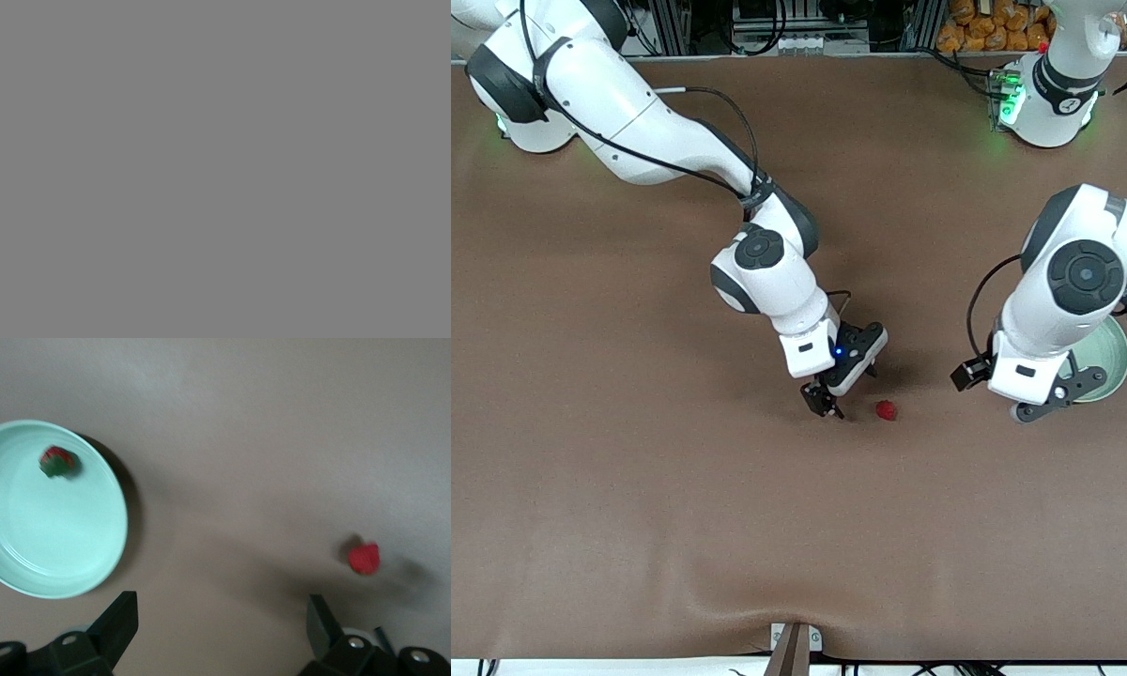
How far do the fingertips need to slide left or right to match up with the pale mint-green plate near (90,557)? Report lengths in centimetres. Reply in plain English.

Roughly 16.7 centimeters to the left for the pale mint-green plate near (90,557).

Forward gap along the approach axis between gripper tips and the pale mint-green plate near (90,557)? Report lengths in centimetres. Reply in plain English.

17.2 centimeters along the approach axis.

